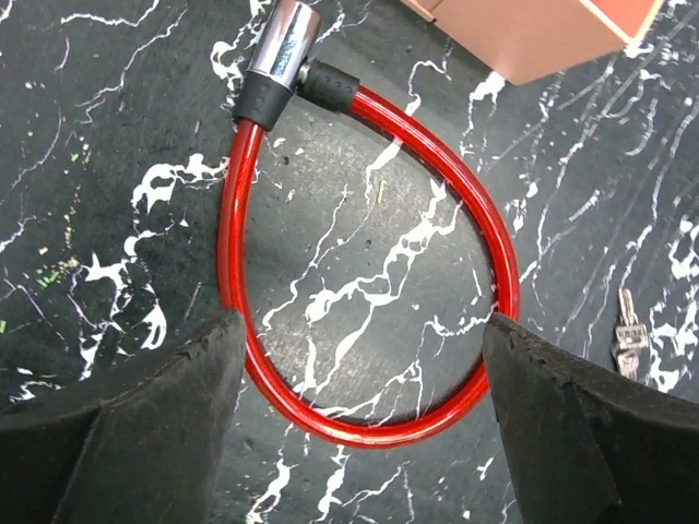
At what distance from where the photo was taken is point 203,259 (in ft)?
0.83

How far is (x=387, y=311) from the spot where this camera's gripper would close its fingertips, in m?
0.13

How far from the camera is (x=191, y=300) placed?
25.4 centimetres

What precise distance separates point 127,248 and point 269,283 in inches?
2.90

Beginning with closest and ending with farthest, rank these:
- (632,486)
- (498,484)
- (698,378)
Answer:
(632,486) → (498,484) → (698,378)

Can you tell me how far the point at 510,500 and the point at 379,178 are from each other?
0.777ft

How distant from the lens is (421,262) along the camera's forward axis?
0.911 ft

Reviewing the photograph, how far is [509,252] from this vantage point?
276 millimetres

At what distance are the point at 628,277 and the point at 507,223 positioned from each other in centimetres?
10.2

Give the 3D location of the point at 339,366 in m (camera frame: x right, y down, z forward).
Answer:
(-0.006, 0.061, 0.277)

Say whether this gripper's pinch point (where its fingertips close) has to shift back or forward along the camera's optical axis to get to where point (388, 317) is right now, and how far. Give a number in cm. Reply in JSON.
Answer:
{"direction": "forward", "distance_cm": 12.9}

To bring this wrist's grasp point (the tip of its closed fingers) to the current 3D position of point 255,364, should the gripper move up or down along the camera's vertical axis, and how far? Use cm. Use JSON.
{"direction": "down", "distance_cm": 3.6}

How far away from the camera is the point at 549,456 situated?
93 millimetres

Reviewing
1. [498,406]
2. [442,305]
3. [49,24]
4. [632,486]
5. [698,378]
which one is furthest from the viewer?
[698,378]

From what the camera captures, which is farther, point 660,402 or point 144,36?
point 144,36

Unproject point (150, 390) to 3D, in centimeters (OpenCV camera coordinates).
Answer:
(-3.6, 2.3, 8.7)

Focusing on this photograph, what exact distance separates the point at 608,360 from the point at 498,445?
0.318 feet

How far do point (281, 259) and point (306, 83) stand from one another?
0.302 ft

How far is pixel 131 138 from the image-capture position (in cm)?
23.7

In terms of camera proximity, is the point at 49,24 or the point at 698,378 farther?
the point at 698,378

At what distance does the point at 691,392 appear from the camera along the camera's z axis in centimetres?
33.6

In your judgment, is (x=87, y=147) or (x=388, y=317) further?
(x=388, y=317)

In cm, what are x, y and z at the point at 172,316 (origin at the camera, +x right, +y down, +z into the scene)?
(-9.4, 2.9, 25.3)

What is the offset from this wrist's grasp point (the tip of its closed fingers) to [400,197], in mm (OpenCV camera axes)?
(25, -56, 120)

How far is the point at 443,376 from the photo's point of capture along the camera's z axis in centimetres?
29.2

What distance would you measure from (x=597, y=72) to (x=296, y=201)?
0.20 metres

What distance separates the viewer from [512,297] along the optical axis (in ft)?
0.92
